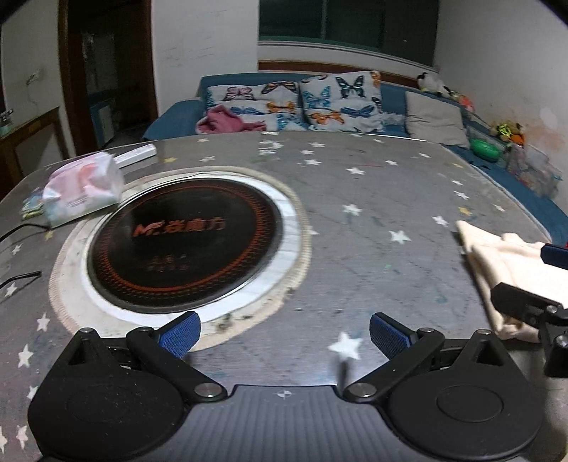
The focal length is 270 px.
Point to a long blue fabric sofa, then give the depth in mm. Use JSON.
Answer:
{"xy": [177, 113], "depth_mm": 1203}

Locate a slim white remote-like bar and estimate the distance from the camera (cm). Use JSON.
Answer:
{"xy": [136, 154], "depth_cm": 42.1}

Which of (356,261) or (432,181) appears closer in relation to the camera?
(356,261)

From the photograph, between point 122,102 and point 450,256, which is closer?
point 450,256

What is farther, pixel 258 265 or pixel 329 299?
pixel 258 265

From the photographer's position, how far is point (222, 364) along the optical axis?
16.8 cm

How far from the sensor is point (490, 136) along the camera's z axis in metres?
1.55

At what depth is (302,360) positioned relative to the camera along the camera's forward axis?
6.80 inches

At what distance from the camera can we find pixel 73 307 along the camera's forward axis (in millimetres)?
190

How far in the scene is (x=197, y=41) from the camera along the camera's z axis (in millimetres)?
1361

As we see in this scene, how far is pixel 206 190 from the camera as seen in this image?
13.75 inches

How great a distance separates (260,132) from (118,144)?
2.77 m

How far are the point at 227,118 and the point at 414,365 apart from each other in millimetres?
1555

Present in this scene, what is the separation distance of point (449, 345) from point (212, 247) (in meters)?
0.23

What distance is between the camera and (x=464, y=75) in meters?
1.76

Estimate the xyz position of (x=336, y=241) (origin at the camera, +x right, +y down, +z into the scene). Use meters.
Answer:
(0.053, -0.009, 0.271)

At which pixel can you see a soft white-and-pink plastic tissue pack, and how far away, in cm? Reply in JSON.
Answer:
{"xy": [85, 188], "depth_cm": 27.4}

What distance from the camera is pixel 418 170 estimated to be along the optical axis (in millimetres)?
432

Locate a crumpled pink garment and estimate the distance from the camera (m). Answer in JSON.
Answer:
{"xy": [227, 121], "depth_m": 1.342}

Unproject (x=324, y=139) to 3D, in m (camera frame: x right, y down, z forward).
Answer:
(0.082, -0.231, 0.515)

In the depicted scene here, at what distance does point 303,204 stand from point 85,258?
27.5 cm
